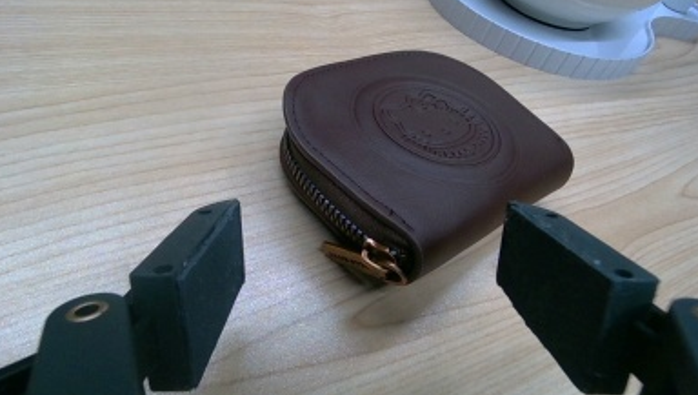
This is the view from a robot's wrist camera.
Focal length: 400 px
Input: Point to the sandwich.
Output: Not in view.
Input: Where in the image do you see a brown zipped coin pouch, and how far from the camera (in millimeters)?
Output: 422,157, 134 mm
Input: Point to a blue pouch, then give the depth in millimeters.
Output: Not visible.
